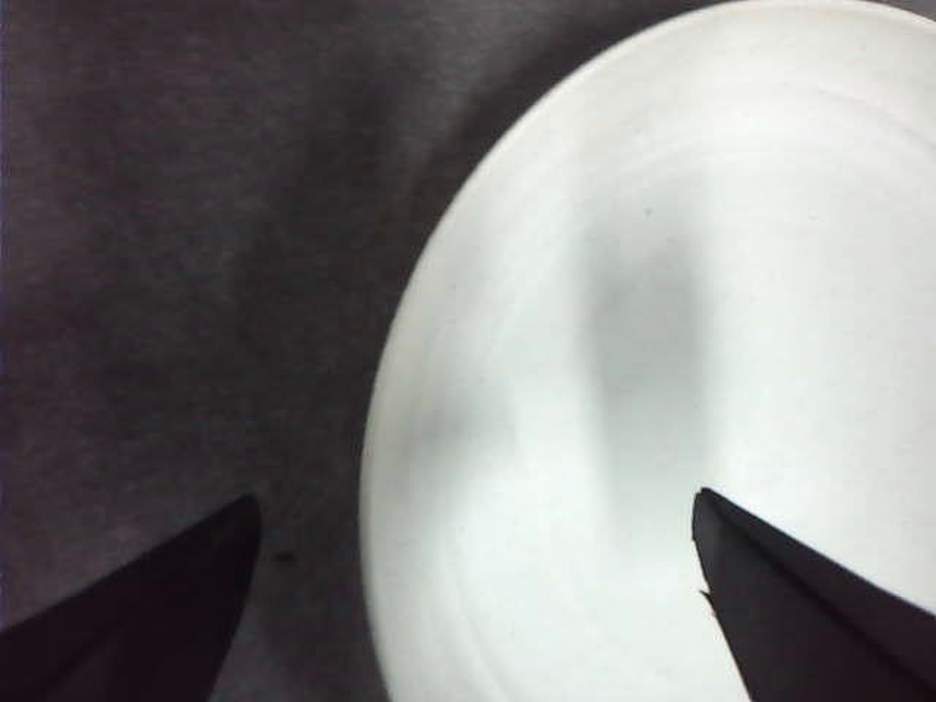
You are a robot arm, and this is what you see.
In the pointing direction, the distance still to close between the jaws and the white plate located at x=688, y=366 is 4 cm.
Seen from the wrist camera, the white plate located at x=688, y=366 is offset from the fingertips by 5 cm to the right.
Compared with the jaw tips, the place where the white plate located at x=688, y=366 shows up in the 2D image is higher.
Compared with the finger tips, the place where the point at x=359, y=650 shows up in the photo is lower.
